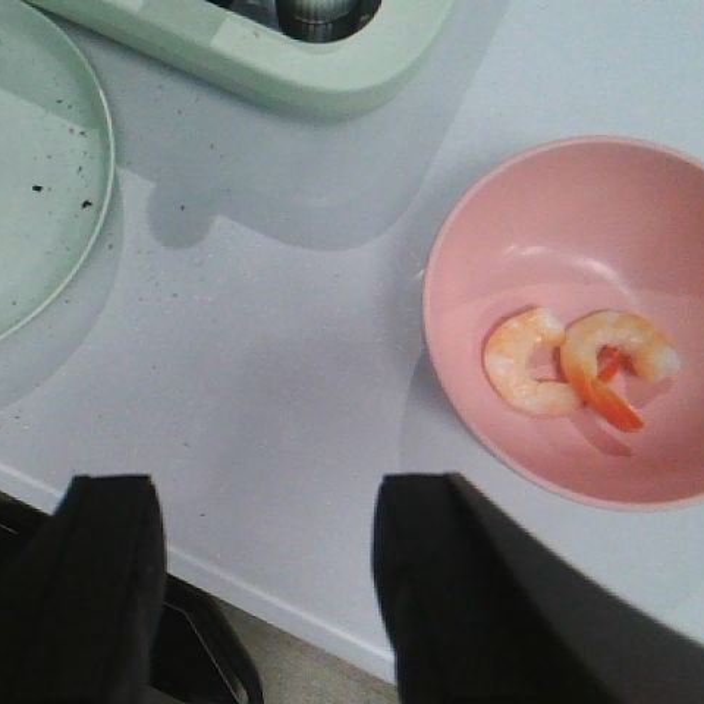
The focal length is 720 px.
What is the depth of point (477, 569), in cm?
8.9
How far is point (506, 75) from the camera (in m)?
0.344
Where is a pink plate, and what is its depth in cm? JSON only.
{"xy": [588, 223], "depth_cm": 30.0}
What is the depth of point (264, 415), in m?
0.310
